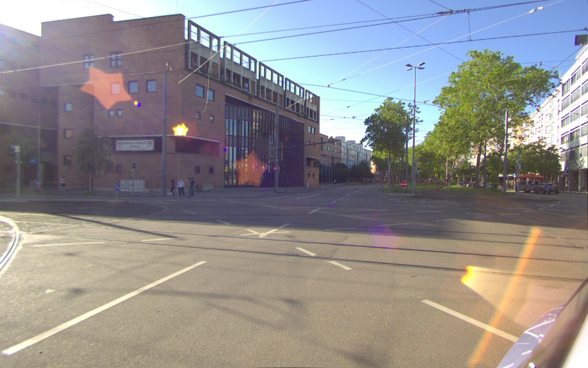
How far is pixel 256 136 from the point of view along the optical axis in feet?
149

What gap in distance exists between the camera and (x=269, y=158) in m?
40.4

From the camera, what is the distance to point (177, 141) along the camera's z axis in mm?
42785

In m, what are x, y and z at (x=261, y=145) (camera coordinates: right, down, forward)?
(-4.31, -5.06, 46.31)

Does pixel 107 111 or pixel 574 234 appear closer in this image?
pixel 574 234

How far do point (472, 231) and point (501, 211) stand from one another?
832 centimetres

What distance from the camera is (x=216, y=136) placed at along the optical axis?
40905 mm

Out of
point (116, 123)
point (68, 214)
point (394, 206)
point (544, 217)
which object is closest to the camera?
point (68, 214)

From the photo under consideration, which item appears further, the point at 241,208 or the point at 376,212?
the point at 241,208

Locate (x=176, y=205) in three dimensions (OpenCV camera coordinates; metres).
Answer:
(-6.05, 1.29, 16.17)

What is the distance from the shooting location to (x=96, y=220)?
1023 cm

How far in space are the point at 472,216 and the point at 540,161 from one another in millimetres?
56980

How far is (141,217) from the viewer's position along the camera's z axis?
1131 cm

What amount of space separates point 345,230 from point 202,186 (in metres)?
30.7

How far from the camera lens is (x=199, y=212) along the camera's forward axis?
12966 millimetres

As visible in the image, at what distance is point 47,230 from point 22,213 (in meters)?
5.22

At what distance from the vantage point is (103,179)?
1493 inches

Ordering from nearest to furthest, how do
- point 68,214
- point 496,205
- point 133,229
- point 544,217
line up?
point 133,229
point 68,214
point 544,217
point 496,205

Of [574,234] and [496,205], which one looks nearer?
[574,234]

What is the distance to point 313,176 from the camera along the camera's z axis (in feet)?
220

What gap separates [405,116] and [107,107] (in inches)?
1563

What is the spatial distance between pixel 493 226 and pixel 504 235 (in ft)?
6.18

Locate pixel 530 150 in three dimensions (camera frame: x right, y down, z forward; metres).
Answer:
(52.86, -6.31, 66.75)
